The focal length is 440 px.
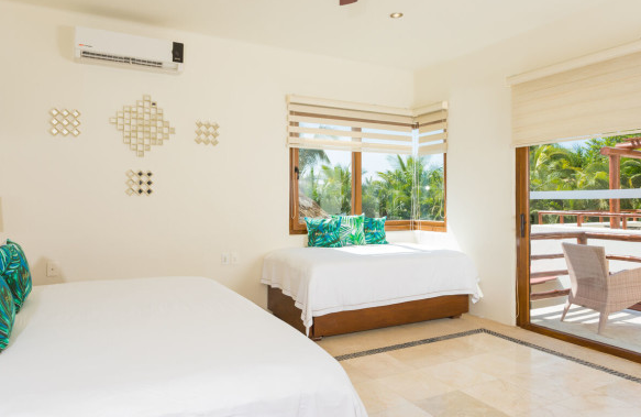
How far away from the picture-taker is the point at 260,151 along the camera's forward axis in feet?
13.4

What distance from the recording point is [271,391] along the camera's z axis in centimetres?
129

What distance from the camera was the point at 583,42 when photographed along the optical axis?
3354mm

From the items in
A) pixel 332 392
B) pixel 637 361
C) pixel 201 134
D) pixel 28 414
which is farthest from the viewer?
pixel 201 134

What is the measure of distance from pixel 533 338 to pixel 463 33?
8.47 feet

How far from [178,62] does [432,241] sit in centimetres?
310

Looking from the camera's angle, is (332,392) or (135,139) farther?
(135,139)

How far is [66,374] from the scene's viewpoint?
128 centimetres

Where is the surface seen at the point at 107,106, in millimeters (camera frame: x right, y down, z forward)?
(-1701, -815, 3401)

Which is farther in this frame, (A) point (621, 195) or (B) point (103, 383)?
(A) point (621, 195)

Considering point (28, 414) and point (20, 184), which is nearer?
point (28, 414)

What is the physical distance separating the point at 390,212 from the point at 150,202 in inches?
101

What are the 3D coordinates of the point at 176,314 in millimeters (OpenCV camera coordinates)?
(-651, 474, 1974)

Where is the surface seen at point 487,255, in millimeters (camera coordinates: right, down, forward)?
(1536, 432, 4179)

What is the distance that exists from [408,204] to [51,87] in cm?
364

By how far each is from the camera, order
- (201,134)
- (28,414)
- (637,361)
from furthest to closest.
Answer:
(201,134) > (637,361) > (28,414)

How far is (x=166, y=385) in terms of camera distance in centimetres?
124

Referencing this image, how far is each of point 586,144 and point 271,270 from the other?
2.70m

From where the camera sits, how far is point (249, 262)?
404cm

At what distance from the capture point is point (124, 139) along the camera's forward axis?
3.46m

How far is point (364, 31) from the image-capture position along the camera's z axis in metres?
3.75

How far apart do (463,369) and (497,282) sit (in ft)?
4.44

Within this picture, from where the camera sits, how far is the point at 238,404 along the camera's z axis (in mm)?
1235
